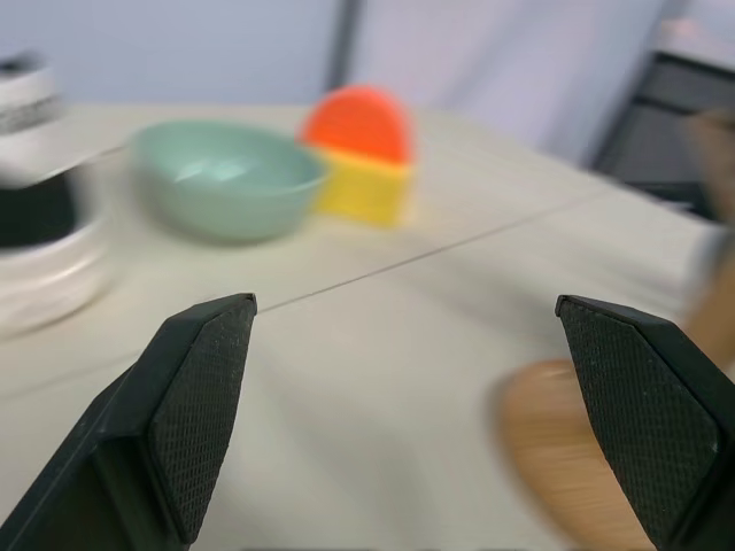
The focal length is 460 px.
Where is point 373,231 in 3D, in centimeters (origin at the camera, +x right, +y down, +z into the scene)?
(0.5, -3.9, 38.8)

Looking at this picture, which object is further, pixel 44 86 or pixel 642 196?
pixel 642 196

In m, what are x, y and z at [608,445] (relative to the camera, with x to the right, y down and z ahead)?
(0.044, 0.031, 0.082)

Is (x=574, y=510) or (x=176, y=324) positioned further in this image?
(x=574, y=510)

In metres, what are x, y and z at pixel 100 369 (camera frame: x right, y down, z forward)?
(-0.126, 0.044, 0.212)

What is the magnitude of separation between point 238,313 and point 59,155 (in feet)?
0.58

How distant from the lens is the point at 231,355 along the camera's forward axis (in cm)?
8.6

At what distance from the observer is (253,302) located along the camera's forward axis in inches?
4.01

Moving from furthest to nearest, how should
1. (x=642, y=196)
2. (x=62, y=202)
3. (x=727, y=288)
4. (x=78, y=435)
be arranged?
(x=642, y=196) → (x=62, y=202) → (x=727, y=288) → (x=78, y=435)

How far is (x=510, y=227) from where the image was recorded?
468mm

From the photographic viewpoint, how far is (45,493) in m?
0.05

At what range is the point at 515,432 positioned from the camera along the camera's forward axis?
0.726 ft

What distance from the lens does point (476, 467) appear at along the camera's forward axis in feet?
0.69

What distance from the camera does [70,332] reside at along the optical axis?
0.23 metres

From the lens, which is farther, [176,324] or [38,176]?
[38,176]

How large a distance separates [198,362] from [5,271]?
0.20 m

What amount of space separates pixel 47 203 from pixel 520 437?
25.0 cm

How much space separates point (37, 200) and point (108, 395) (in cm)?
18.9

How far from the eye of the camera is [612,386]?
0.261 feet

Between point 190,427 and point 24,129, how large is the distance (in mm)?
194

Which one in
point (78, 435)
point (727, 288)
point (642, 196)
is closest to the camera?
point (78, 435)

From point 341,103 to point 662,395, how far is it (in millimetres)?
359

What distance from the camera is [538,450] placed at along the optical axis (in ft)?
0.70
